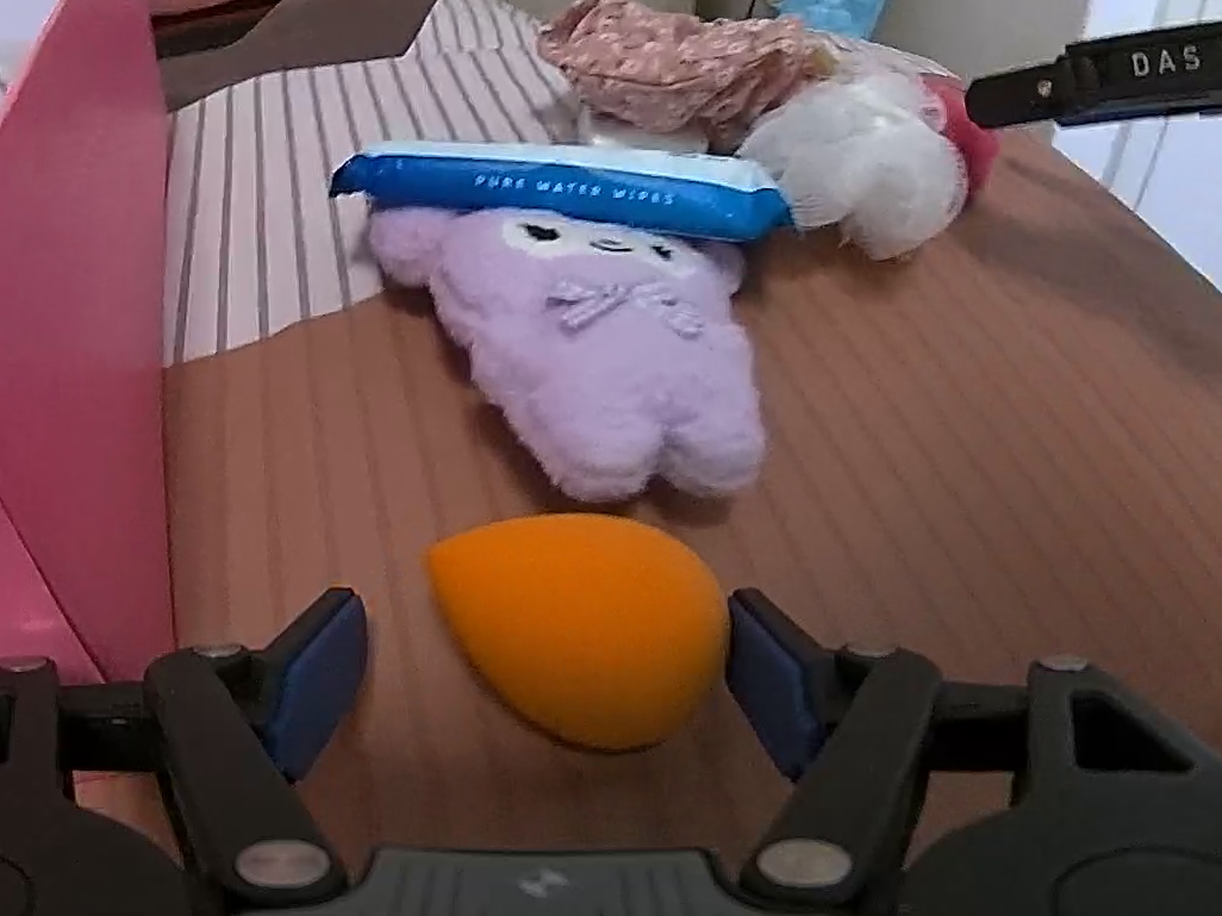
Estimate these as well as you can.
Q1. Looking from the bottom of the picture upward, is the purple plush seen later than the blue wipes pack?
A1. No

Q2. Pulled directly away from the camera, would the blue wipes pack lead the way ahead of the orange egg-shaped sponge?
A2. Yes

Q3. If a radar at the camera scanned the scene, which of the blue wipes pack or the orange egg-shaped sponge would give the shorter echo delay?
A3. The orange egg-shaped sponge

